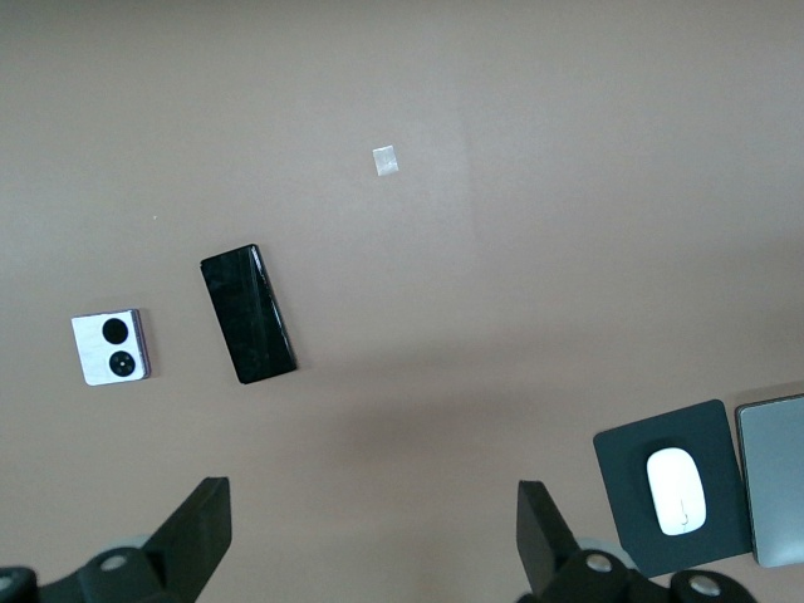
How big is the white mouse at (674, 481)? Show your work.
True size ≈ 10.8 cm
Opposite edges: (667, 449), (687, 533)
Size in the image = √((687 − 667)² + (533 − 449)²) = 86 px
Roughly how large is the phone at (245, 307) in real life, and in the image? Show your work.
True size ≈ 15.7 cm
Opposite edges: (227, 251), (269, 377)
Size in the image = √((269 − 227)² + (377 − 251)²) = 133 px
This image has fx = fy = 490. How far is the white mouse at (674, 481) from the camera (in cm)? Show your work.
Depth = focal length × true size / size in the image = 490 × 10.8 / 86 = 61.5 cm
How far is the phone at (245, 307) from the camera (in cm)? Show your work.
Depth = focal length × true size / size in the image = 490 × 15.7 / 133 = 57.8 cm
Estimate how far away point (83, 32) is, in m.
0.541
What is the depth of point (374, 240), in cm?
56.6
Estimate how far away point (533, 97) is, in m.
0.540
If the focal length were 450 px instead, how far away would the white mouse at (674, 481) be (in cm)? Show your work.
Depth = focal length × true size / size in the image = 450 × 10.8 / 86 = 56.5 cm
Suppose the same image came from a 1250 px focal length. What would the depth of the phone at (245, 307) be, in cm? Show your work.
Depth = focal length × true size / size in the image = 1250 × 15.7 / 133 = 147.6 cm
